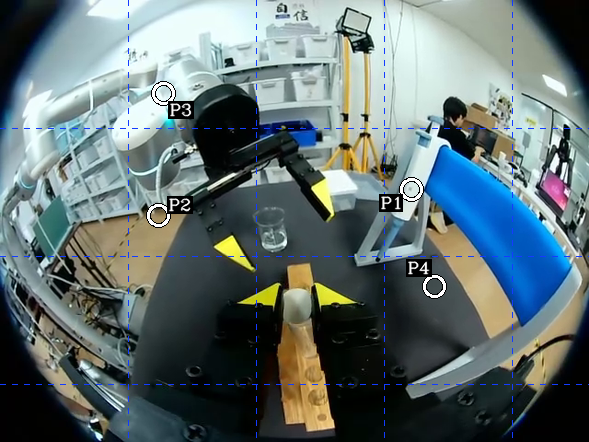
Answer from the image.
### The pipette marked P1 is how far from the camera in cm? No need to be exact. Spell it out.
Twenty-one centimetres

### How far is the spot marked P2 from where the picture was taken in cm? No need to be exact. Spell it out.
One hundred ninety-four centimetres

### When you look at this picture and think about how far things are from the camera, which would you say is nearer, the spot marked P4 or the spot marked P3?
The spot marked P3

